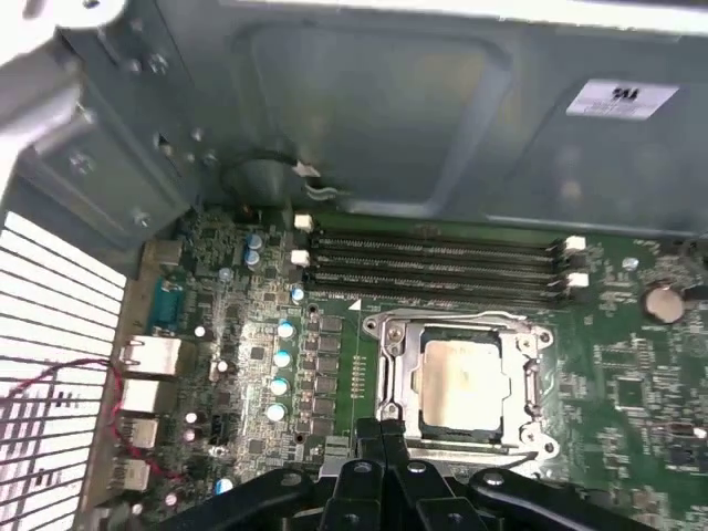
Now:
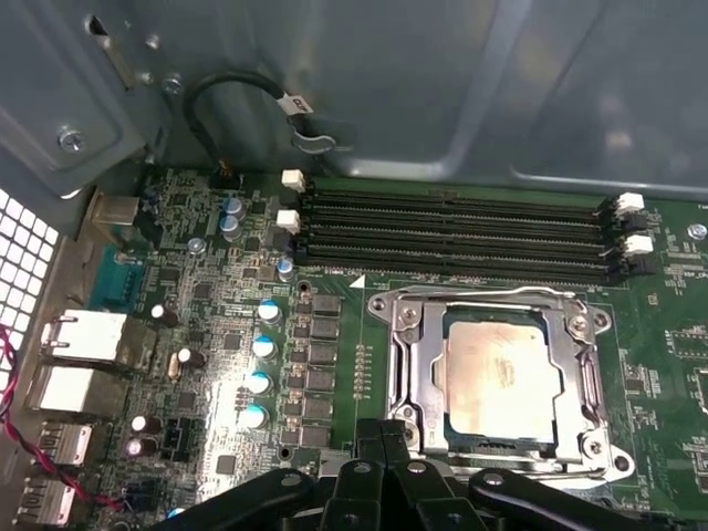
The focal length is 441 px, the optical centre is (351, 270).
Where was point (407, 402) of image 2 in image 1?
[391, 401]
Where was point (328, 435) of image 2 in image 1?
[331, 425]
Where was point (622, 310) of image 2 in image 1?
[563, 329]
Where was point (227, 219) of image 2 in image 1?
[250, 253]
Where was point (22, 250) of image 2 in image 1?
[105, 297]
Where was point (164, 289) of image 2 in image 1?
[201, 310]
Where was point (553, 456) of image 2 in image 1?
[499, 442]
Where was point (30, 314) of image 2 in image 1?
[112, 342]
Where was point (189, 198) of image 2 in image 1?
[218, 232]
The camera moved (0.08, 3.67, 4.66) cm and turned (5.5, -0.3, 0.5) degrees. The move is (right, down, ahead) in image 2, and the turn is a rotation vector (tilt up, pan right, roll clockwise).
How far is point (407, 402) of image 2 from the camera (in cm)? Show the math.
Match in image 1: (391, 401)
Lens distortion: small
With the camera's turn undone = (391, 401) rotated by (-5.5, 0.3, -0.5) degrees = (396, 448)
Parallax in y = 448 - 402 = 46 px
Pixels from centre = 448 - 270 = 178 px
Depth = (focal length · move down - pixels from centre · move ahead) / parallax = (441 · 3.67 - 178 · 4.66) / 46 = (1618.47 - 829.48) / 46 = 788.99 / 46 = 17.2 cm
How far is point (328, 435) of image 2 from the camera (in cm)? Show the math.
Match in image 1: (331, 425)
Lens distortion: small
With the camera's turn undone = (331, 425) rotated by (-5.5, 0.3, -0.5) degrees = (334, 475)
Parallax in y = 475 - 435 = 40 px
Pixels from centre = 475 - 270 = 205 px
Depth = (focal length · move down - pixels from centre · move ahead) / parallax = (441 · 3.67 - 205 · 4.66) / 40 = (1618.47 - 955.3) / 40 = 663.17 / 40 = 16.6 cm
